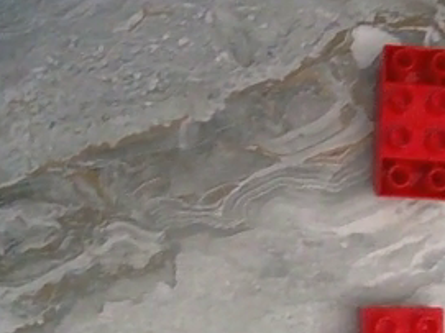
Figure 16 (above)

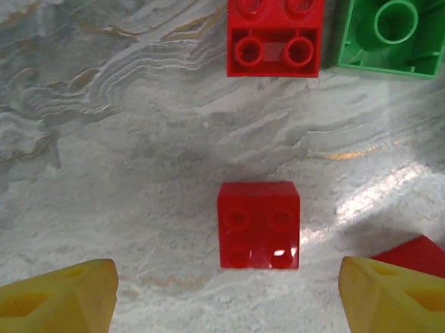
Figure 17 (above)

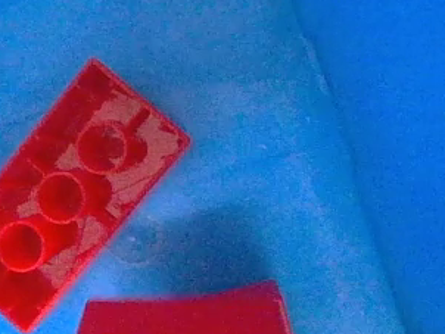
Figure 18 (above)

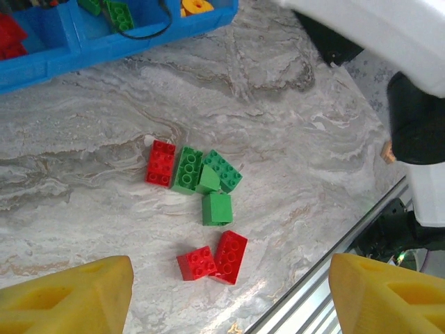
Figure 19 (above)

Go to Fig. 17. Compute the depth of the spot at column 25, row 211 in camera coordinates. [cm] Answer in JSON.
{"result_cm": 14.5}
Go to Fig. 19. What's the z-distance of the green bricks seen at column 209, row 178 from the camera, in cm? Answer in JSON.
{"result_cm": 38.1}
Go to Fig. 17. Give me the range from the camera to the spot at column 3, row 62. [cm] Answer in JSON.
{"result_cm": 12.9}
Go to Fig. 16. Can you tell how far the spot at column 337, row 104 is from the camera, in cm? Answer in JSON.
{"result_cm": 27.9}
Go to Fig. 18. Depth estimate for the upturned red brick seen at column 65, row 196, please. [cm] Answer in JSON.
{"result_cm": 13.5}
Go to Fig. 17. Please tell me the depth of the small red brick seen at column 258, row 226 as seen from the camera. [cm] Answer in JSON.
{"result_cm": 11.3}
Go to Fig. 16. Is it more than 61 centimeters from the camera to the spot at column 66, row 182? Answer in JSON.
{"result": false}
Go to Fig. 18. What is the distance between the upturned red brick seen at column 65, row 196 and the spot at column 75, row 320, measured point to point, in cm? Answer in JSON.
{"result_cm": 4.5}
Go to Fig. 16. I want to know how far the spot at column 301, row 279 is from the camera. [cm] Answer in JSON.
{"result_cm": 26.6}
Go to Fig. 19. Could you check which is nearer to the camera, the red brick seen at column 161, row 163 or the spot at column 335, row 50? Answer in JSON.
{"result": "red brick seen at column 161, row 163"}
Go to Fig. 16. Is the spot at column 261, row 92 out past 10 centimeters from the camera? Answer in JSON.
{"result": true}
